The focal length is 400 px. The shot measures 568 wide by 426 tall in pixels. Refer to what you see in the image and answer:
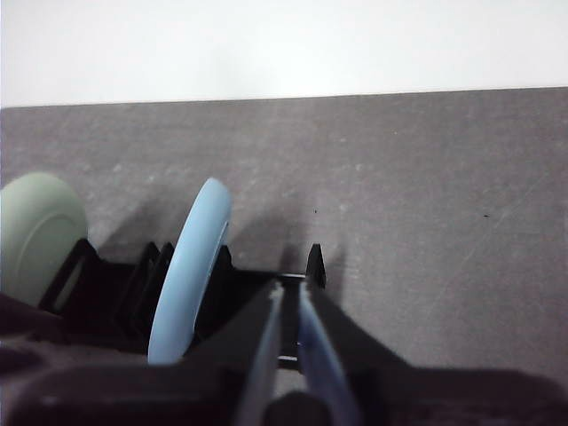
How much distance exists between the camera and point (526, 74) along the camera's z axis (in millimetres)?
679

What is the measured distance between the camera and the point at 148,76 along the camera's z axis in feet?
2.641

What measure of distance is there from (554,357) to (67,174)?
77.0cm

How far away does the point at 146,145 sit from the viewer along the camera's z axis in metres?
0.745

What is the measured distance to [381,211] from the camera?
1.843ft

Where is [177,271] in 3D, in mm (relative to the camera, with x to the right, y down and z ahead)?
(-91, 48, 320)

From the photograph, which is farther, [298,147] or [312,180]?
[298,147]

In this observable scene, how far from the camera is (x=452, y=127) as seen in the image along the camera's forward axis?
0.652m

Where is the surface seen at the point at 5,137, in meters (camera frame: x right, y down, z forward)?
(-0.596, -0.156, 0.838)

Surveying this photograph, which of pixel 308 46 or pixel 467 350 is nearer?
pixel 467 350

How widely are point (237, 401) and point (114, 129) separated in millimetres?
819

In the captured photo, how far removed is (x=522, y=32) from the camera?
62.9cm

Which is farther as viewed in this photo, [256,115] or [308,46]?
[256,115]

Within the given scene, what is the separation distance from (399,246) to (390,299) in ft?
0.257

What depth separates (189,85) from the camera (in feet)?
2.640

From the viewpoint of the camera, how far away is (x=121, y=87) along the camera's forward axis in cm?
83.5

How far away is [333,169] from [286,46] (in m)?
0.251
